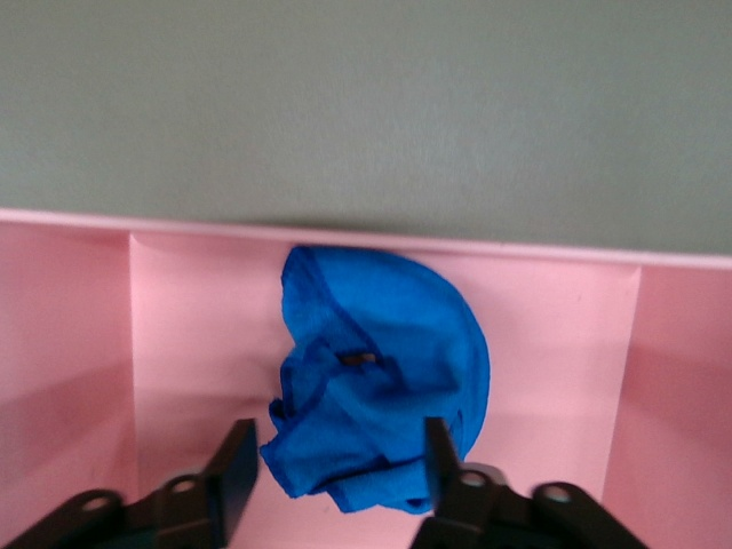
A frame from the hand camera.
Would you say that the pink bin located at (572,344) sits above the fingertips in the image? Yes.
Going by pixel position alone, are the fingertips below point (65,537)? No.
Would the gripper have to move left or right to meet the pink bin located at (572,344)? I'm going with right.
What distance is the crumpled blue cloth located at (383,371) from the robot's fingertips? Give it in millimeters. 81 millimeters, roughly.
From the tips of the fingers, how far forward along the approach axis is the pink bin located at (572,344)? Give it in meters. Estimated 0.105 meters.
